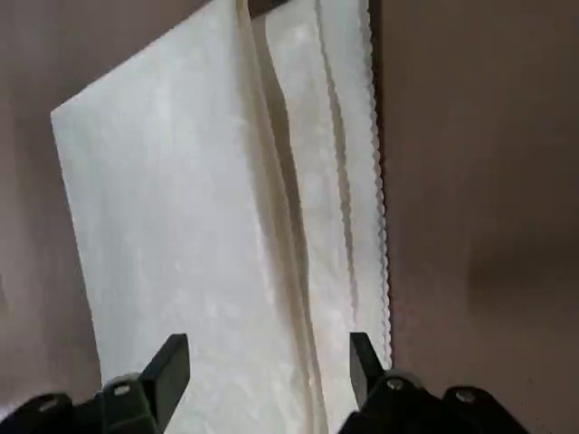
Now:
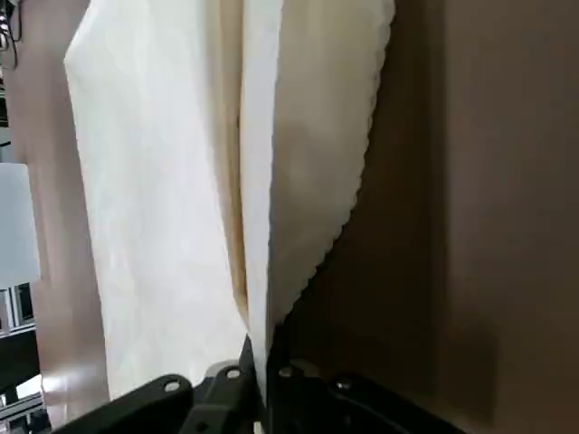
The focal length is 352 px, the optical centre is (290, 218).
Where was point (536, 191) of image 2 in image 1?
[490, 198]
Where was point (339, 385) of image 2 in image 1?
on the gripper
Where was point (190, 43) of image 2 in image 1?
[223, 89]
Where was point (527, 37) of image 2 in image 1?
[480, 113]
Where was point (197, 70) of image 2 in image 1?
[230, 110]
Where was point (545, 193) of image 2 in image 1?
[494, 199]
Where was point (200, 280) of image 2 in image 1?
[228, 278]
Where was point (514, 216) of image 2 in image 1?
[478, 213]
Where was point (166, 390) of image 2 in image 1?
on the gripper
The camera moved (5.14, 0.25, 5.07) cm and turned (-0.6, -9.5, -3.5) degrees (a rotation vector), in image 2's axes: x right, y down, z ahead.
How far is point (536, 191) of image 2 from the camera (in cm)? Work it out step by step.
Same point in image 1: (490, 198)
Lens distortion: small
Without the rotation = (490, 198) rotated by (0.6, 9.5, 3.5) degrees = (577, 207)
Parallax in x = 577 − 536 = 41 px
Pixels from centre = 577 − 290 = 287 px
Depth = (focal length × move right − pixels from centre × move ahead) ÷ parallax = (352 × 5.14 − 287 × 5.07) ÷ 41 = (1809.28 − 1455.09) ÷ 41 = 354.19 ÷ 41 = 8.6 cm
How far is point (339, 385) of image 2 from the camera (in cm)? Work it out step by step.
Same point in image 1: it moves with the camera, so can't triangulate
Depth by eye ≈ 10.2 cm
